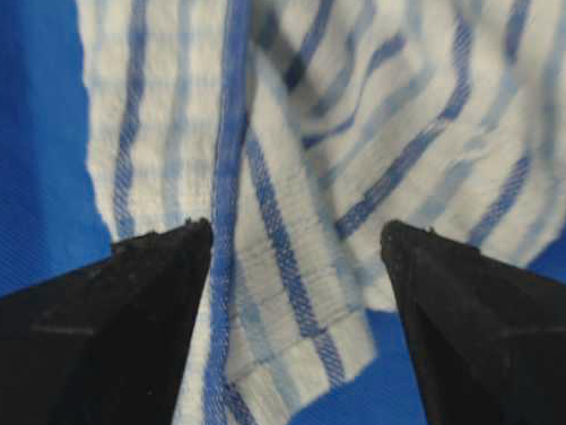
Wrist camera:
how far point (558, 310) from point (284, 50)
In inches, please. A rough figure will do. 6
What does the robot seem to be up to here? It seems to be handling a piece of cloth, perhaps to pick it up or fold it.
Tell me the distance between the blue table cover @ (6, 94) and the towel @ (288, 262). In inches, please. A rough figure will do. 4
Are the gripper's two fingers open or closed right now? The gripper is open, with a clear gap between its two dark fingers.
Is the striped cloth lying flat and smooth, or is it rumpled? The striped cloth is rumpled, with several folds and creases.
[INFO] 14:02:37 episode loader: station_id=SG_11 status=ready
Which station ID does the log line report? SG_11
